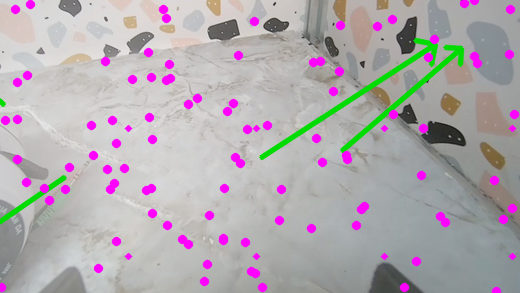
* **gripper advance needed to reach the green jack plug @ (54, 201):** 4.7 inches.
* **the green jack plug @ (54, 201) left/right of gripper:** Left.
